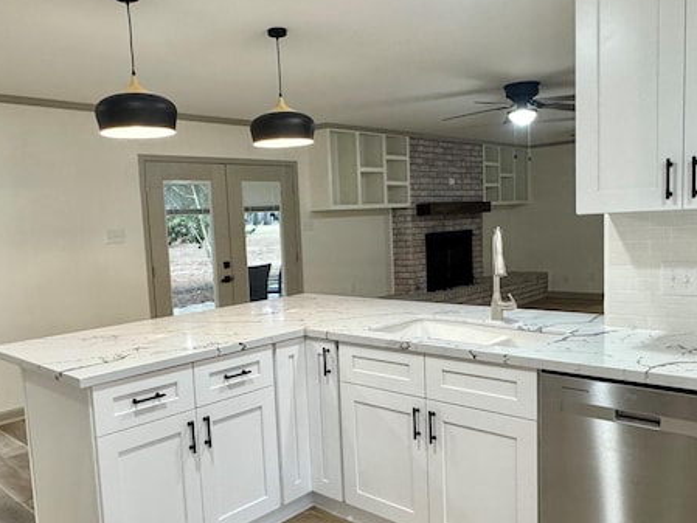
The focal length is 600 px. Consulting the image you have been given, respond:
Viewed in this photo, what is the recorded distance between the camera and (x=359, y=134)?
6.84 metres

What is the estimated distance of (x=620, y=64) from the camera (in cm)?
212

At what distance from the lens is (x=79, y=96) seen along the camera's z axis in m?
4.44

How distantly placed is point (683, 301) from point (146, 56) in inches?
120

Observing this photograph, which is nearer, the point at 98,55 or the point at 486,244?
the point at 98,55

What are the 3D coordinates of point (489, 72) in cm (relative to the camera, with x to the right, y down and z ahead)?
(103, -139, 457)

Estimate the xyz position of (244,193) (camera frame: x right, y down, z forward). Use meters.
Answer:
(-1.04, -0.67, 5.97)

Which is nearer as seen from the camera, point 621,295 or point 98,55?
point 621,295

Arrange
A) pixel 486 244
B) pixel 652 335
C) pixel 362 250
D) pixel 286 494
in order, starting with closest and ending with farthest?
pixel 652 335, pixel 286 494, pixel 362 250, pixel 486 244

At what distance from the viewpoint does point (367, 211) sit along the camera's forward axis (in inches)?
287

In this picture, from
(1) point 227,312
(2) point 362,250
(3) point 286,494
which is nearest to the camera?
(3) point 286,494

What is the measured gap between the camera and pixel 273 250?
6.28 meters

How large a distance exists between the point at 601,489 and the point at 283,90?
12.1 feet

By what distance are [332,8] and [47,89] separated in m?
2.33

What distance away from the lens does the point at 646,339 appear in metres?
2.21

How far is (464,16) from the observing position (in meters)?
3.24

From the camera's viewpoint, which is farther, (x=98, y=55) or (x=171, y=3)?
(x=98, y=55)

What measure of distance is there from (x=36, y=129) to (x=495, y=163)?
21.2ft

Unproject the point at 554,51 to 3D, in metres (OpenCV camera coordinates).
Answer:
(1.35, -1.37, 4.11)

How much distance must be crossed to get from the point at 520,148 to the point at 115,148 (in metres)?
6.66

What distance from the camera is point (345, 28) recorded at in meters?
3.30

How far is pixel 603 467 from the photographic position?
6.28 feet

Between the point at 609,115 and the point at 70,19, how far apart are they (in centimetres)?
242
